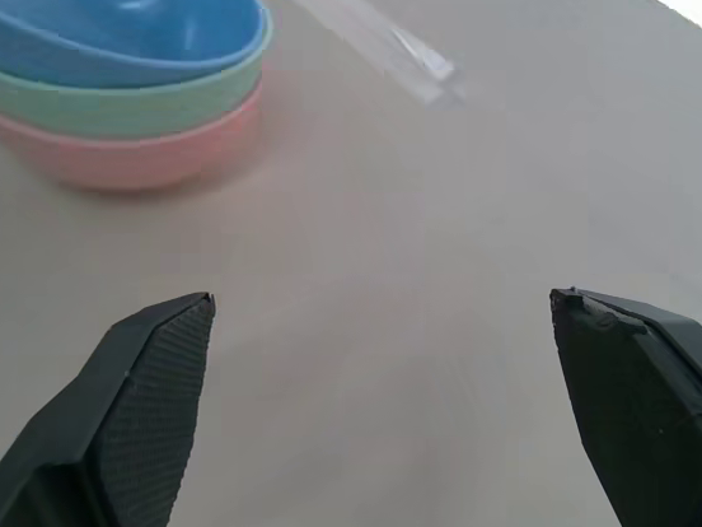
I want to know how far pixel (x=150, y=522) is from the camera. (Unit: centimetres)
~6.8 cm
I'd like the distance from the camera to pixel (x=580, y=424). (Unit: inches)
~3.5 in
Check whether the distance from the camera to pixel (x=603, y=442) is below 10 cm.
yes
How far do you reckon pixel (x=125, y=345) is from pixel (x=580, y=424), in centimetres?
~7.7 cm
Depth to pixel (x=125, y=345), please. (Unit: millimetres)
~70 mm
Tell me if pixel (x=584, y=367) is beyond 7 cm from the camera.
yes
